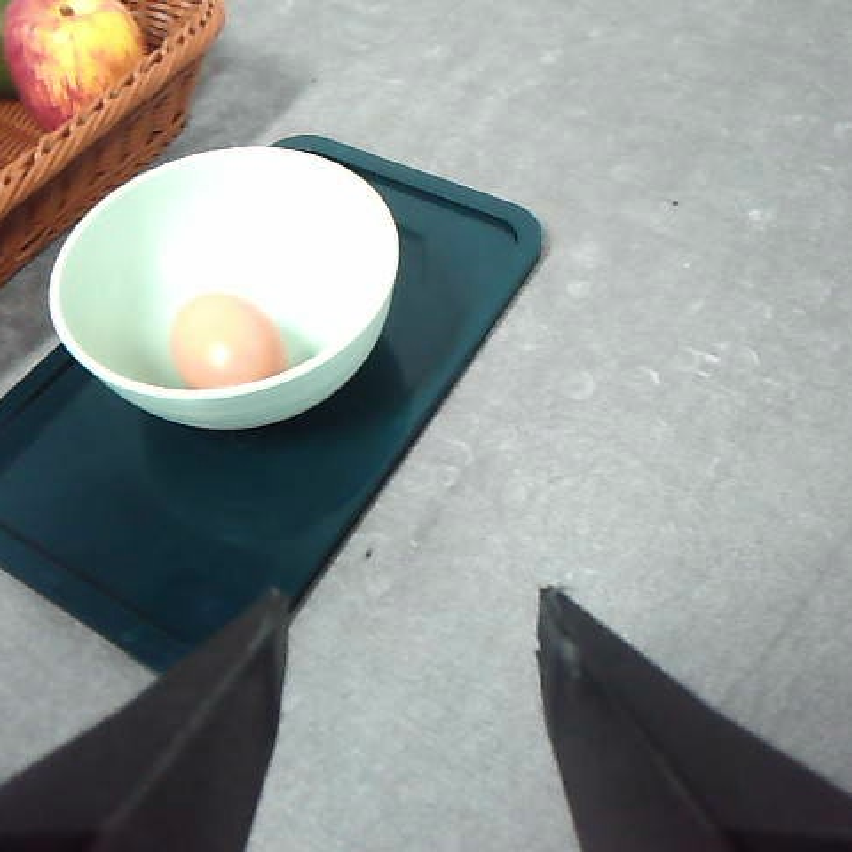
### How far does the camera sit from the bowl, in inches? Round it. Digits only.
14

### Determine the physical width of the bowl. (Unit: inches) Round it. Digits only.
5

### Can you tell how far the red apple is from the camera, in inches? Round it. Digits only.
15

